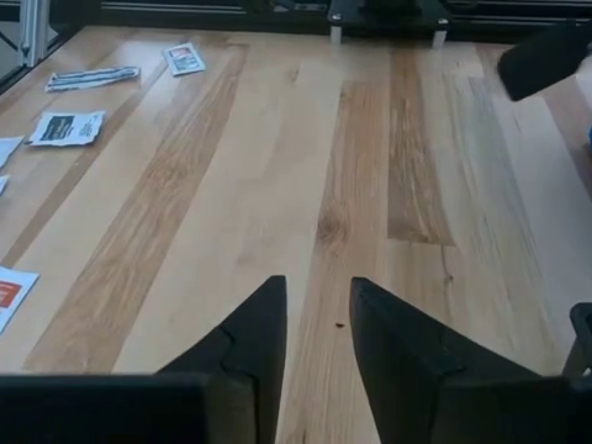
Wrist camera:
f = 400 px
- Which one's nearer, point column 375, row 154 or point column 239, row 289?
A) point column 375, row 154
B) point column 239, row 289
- B) point column 239, row 289
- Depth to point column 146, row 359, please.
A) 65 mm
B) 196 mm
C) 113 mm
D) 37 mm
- B) 196 mm
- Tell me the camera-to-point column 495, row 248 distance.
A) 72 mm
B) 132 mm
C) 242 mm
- C) 242 mm
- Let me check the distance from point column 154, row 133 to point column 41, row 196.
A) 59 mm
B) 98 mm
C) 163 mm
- B) 98 mm
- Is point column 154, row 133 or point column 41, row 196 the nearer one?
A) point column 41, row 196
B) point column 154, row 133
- A) point column 41, row 196
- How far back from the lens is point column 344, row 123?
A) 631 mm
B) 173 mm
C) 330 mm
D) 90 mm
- C) 330 mm
